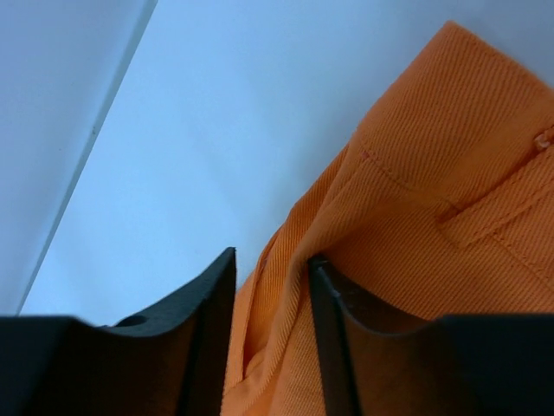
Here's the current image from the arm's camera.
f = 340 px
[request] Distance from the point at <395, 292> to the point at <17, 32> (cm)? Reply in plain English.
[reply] Straight-line distance, the point at <17, 32> to the point at <395, 292>: 29.4 centimeters.
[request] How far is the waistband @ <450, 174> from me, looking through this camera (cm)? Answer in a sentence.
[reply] The camera is separated from the waistband @ <450, 174> by 11.0 centimeters.
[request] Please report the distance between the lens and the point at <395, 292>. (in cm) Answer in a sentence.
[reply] The point at <395, 292> is at a depth of 12.9 centimeters.
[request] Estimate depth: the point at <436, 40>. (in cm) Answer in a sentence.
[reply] The camera is separated from the point at <436, 40> by 10.9 centimeters.
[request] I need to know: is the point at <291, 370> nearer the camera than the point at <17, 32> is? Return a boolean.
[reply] true
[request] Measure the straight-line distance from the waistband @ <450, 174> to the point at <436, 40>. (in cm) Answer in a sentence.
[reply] The distance separating the waistband @ <450, 174> and the point at <436, 40> is roughly 4.4 centimeters.
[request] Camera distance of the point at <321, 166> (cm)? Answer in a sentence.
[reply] The z-distance from the camera to the point at <321, 166> is 17.2 centimeters.
